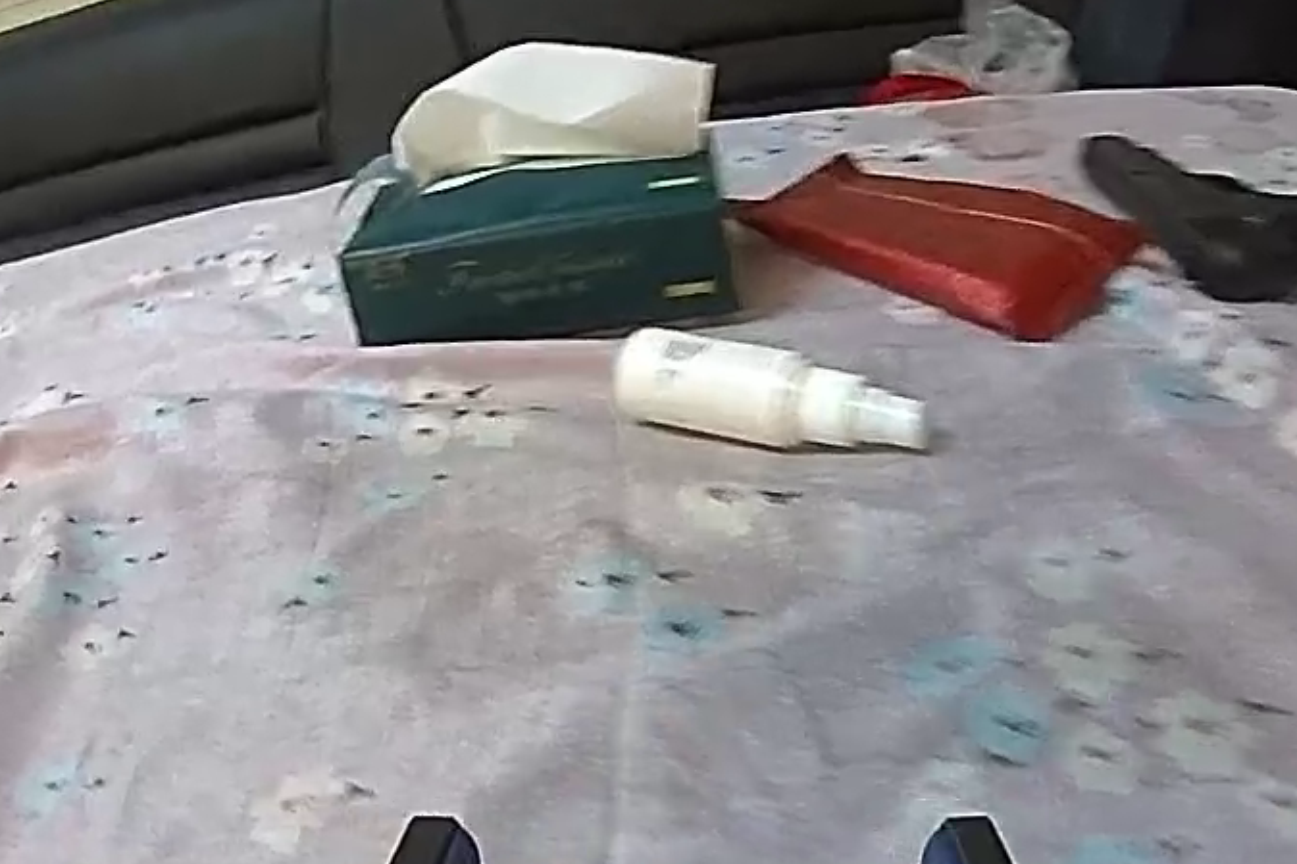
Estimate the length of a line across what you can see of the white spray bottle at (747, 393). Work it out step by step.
Actual span ~ 10.0 cm
Edge pixels: (612, 368), (928, 428)
Apparent span = sqrt((928 - 612)**2 + (428 - 368)**2) = 322 px
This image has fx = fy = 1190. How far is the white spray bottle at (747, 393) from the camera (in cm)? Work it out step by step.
Depth = focal length * actual span / apparent span = 1190 * 10.0 / 322 = 37.0 cm
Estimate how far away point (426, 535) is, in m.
0.338
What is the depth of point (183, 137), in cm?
138.4
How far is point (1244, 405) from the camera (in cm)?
34.6
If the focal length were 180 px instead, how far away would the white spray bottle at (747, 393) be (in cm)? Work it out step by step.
Depth = focal length * actual span / apparent span = 180 * 10.0 / 322 = 5.6 cm
